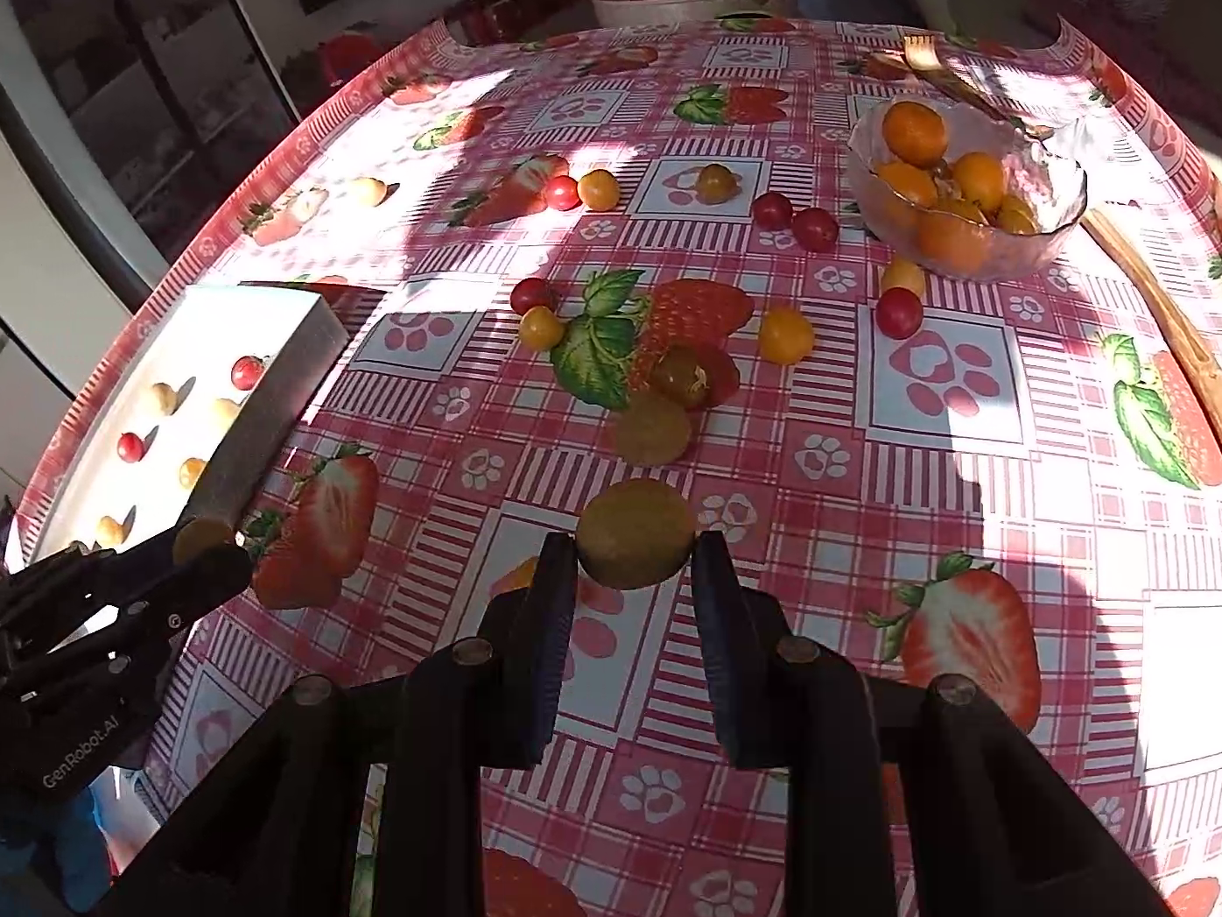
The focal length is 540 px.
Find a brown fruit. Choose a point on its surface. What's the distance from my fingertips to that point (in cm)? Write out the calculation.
Where the fingertips would meet: pixel (634, 562), depth: about 12.9 cm
Brown fruit: pixel (636, 529), depth: about 10.9 cm
Forward = object depth - fingertip depth = 10.9 - 12.9 = -2.0 cm
Right of the fingertips: about 0.0 cm
Down from the fingertips: about -1.3 cm
Straight-line distance = sqrt(forward^2 + right^2 + down^2) = sqrt((-2.0)^2 + 0.0^2 + (-1.3)^2) = 2.4 cm
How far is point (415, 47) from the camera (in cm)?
51.8
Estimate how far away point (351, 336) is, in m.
0.28
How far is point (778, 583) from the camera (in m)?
0.16
